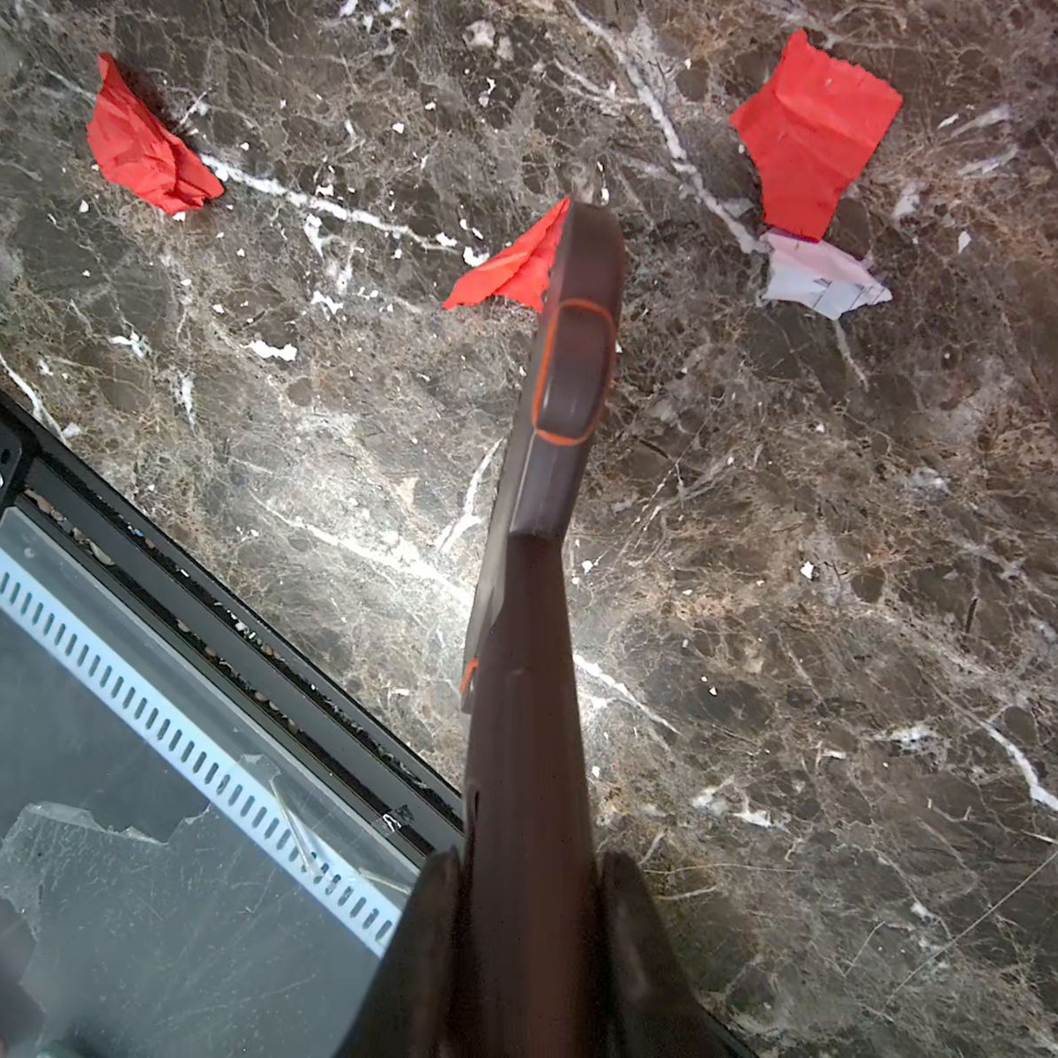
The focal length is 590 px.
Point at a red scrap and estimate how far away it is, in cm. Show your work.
Location: (145, 160)
Opposite edges: (103, 175), (161, 124)
Size in the image = √((161 - 103)² + (175 - 124)²) = 77 px
Real size ≈ 4.7 cm
Distance = focal length × real size / size in the image = 590 × 4.7 / 77 = 36.0 cm
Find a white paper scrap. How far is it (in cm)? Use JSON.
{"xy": [815, 277], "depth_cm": 26.6}
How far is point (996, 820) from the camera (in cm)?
30.7
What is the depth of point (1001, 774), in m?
0.30
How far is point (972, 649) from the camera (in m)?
0.30
